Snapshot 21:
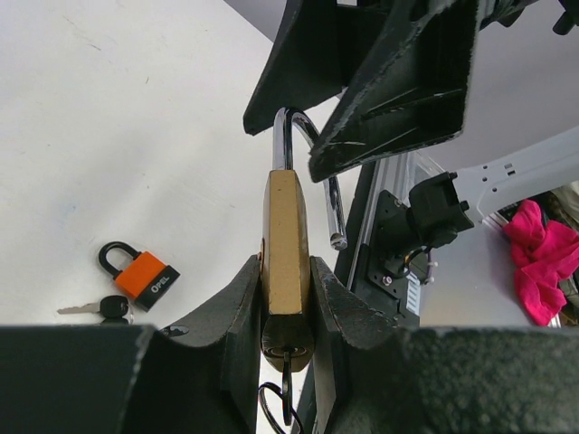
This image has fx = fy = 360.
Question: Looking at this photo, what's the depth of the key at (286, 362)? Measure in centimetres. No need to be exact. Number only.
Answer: 12

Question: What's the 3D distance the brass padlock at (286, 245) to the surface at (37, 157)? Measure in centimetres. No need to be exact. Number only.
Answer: 35

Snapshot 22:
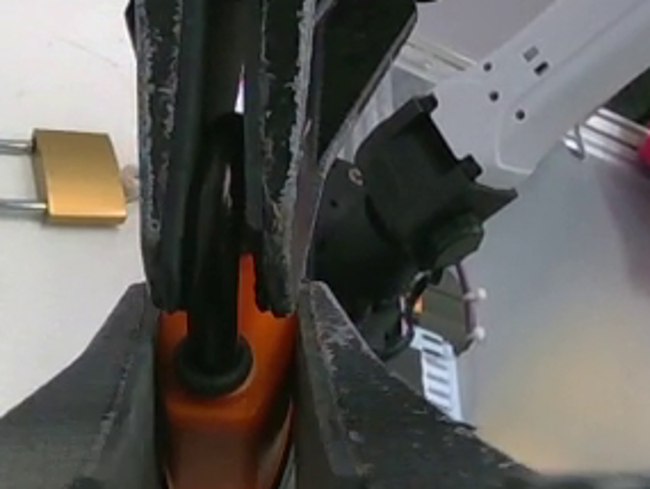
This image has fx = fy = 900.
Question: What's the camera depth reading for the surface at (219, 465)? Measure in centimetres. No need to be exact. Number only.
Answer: 12

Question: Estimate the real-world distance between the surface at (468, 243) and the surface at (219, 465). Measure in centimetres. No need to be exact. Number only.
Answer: 43

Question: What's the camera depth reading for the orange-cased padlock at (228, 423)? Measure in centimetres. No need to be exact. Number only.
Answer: 12

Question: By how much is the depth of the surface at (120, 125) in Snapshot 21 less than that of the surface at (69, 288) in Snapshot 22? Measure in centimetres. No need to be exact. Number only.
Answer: 10

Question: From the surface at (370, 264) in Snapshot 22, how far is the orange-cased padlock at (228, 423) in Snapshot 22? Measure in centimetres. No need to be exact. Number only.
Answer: 46

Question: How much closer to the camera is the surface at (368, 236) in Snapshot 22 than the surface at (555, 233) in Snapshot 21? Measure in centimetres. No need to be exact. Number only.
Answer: 22

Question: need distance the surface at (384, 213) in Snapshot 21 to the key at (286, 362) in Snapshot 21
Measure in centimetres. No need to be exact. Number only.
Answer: 52

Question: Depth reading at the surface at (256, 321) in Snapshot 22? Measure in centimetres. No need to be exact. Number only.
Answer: 12

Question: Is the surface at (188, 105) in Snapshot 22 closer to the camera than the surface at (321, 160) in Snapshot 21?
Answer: yes

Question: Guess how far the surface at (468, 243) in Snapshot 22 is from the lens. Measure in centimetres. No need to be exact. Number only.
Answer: 54

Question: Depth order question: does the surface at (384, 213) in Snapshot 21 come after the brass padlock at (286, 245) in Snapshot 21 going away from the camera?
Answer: yes

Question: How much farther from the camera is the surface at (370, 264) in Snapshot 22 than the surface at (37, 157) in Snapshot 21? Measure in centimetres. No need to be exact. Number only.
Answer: 23

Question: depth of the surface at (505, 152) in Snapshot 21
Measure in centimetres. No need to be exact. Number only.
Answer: 75

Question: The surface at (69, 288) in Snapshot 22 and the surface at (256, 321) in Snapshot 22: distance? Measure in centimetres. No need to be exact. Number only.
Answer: 41

